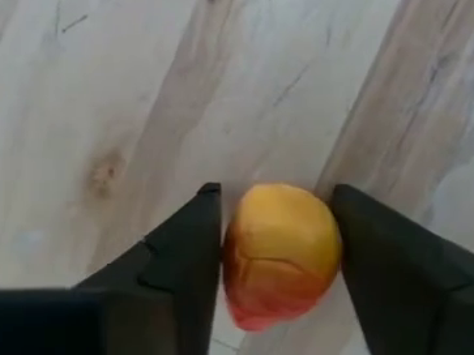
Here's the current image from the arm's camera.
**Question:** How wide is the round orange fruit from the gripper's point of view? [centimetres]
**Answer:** 2.5 centimetres

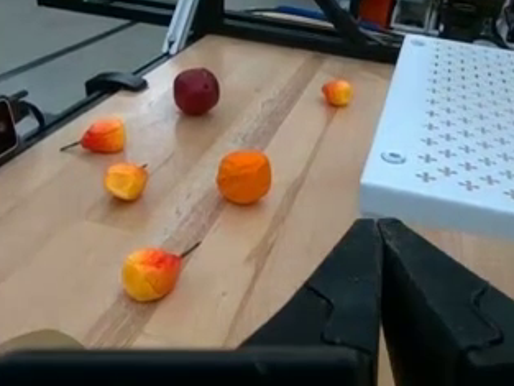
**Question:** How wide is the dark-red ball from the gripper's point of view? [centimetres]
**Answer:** 4.4 centimetres

